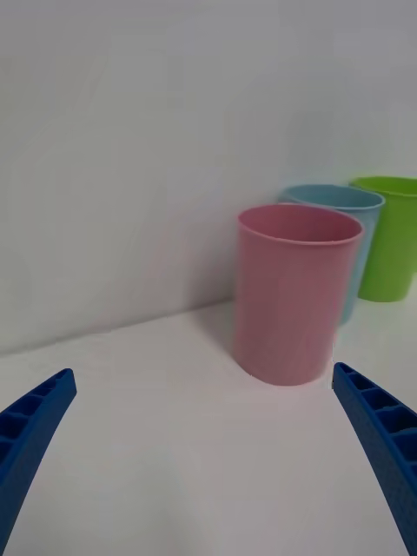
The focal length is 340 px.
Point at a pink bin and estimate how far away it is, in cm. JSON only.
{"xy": [295, 295], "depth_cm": 41.6}
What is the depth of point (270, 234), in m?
0.54
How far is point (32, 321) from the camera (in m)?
0.54
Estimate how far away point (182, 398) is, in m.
0.47
